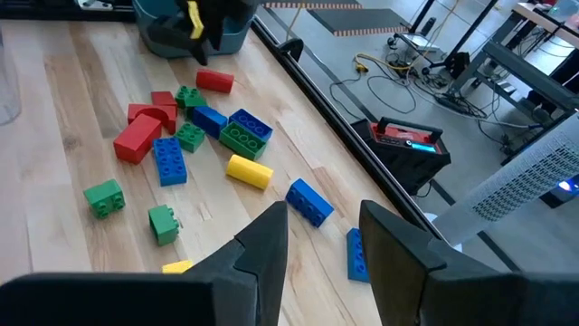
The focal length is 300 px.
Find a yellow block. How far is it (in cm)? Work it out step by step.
Location: (248, 171)
Edge pixels: (229, 163), (268, 179)
Size in the image = sqrt((268 - 229)^2 + (179 - 163)^2) = 42 px
Actual size: about 5.7 cm
Distance = focal length * actual size / size in the image = 300 * 5.7 / 42 = 40.7 cm
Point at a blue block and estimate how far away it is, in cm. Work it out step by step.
Location: (302, 197)
Edge pixels: (290, 187), (325, 218)
Size in the image = sqrt((325 - 290)^2 + (218 - 187)^2) = 47 px
Actual size: about 6.1 cm
Distance = focal length * actual size / size in the image = 300 * 6.1 / 47 = 38.9 cm
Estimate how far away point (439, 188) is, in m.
2.029
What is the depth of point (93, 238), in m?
0.311
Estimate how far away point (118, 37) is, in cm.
53.1
